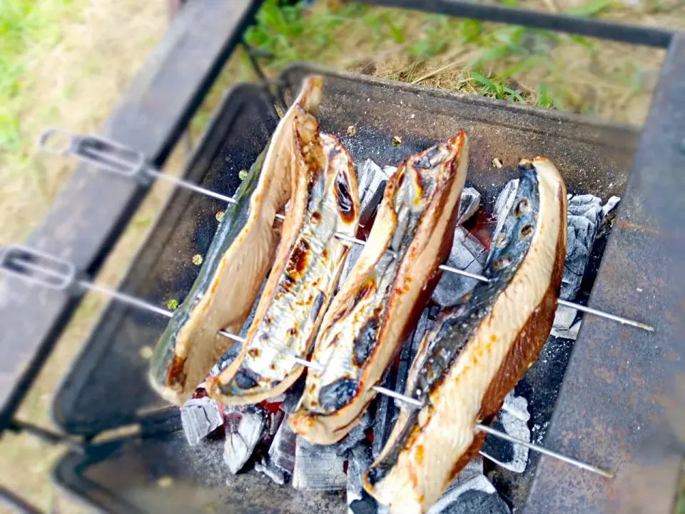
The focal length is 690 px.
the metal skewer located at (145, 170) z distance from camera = 464 millimeters
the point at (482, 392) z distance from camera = 495 millimeters
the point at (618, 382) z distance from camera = 480 millimeters
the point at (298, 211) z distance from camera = 556 millimeters
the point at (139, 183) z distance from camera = 464 millimeters
